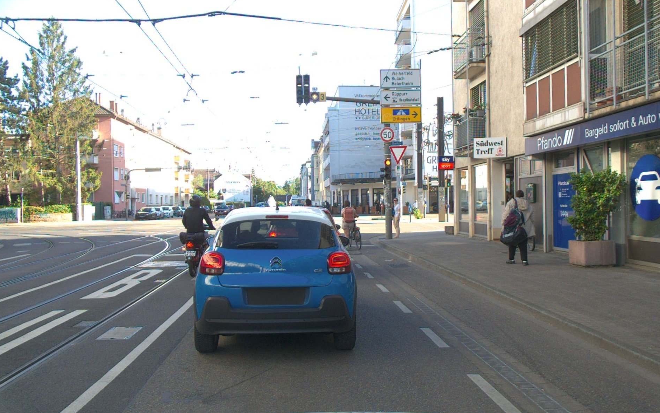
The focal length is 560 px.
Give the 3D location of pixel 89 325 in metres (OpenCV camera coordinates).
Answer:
(-3.07, 1.45, 7.27)

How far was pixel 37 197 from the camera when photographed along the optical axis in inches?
2690

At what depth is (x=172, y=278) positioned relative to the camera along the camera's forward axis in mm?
11894

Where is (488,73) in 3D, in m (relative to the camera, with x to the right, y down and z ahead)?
(5.35, -4.25, 18.91)

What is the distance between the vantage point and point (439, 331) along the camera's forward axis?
279 inches

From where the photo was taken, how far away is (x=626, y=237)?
37.5ft

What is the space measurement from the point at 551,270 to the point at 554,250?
12.4ft

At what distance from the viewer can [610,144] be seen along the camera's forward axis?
12.0 metres

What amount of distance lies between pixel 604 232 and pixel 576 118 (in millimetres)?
2383

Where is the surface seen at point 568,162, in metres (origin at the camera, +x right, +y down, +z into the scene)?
(6.25, -1.11, 14.71)

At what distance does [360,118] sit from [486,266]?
62988mm

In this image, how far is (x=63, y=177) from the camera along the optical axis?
6415 centimetres

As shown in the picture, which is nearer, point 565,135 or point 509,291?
point 509,291

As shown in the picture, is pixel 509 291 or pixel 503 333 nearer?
pixel 503 333

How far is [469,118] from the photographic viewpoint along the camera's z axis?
19213 mm

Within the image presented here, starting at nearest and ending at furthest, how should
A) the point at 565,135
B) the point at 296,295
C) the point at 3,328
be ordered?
the point at 296,295, the point at 3,328, the point at 565,135

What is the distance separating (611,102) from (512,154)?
6218mm

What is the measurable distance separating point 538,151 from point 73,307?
1111 cm

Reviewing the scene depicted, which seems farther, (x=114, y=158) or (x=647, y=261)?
(x=114, y=158)

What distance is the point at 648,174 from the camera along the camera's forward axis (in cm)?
1074

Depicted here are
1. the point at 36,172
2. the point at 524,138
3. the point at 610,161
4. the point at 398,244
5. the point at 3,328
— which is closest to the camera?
the point at 3,328

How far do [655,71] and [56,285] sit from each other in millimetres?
11486

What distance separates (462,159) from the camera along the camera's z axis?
22243 millimetres
